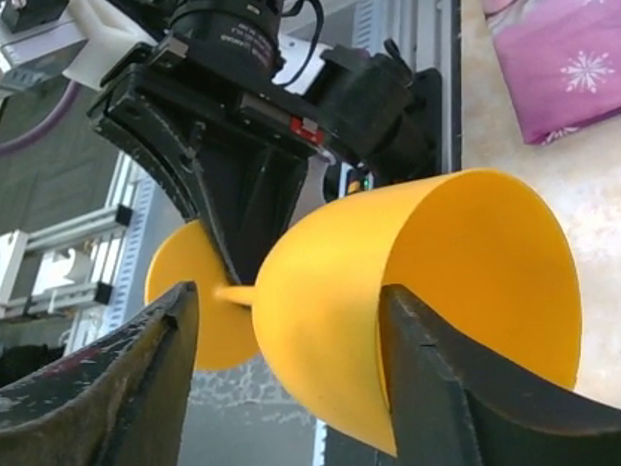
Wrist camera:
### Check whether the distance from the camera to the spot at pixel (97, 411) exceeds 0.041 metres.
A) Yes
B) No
A)

